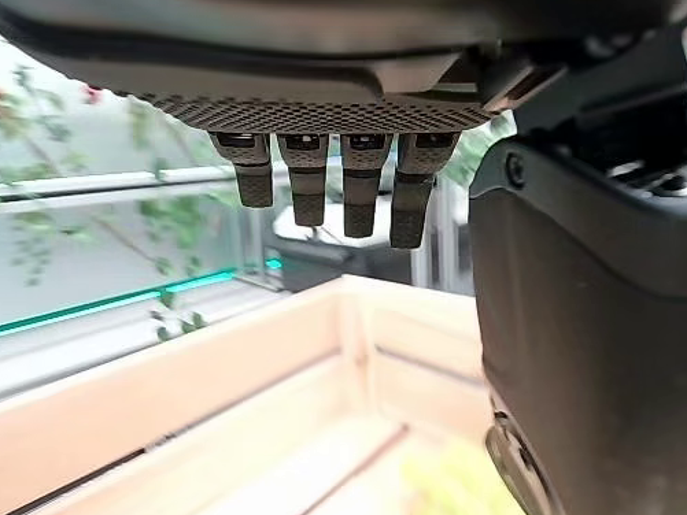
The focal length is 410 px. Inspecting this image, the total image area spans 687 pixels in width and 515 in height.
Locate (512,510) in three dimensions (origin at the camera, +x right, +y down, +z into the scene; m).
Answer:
(0.098, 0.148, 0.248)

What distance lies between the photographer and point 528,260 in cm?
10.3

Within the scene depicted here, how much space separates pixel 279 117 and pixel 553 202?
0.06 metres

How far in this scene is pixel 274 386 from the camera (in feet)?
1.21

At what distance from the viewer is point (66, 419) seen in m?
0.26

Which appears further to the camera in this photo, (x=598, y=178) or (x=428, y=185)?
(x=428, y=185)

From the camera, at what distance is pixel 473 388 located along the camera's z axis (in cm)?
35.2

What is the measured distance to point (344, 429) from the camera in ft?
1.25

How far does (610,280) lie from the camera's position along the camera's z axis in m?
0.09

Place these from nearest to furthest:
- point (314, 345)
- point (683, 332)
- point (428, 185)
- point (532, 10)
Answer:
point (532, 10), point (683, 332), point (428, 185), point (314, 345)

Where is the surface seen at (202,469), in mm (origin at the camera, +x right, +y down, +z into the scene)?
(-109, 163, 318)

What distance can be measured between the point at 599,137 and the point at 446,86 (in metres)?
0.04

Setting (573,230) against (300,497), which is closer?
(573,230)

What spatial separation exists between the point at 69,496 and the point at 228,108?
29.7cm

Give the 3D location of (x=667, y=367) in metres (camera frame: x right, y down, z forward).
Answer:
(0.066, 0.023, 0.089)

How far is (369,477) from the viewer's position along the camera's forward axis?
1.049ft

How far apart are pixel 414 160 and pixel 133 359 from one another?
0.841ft

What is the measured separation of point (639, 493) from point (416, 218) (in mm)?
108

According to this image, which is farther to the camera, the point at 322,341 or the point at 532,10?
the point at 322,341

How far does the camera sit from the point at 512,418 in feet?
0.41

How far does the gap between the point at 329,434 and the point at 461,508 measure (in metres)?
0.14

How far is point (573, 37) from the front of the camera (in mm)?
57

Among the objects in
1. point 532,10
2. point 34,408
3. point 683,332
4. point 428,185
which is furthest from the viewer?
point 34,408
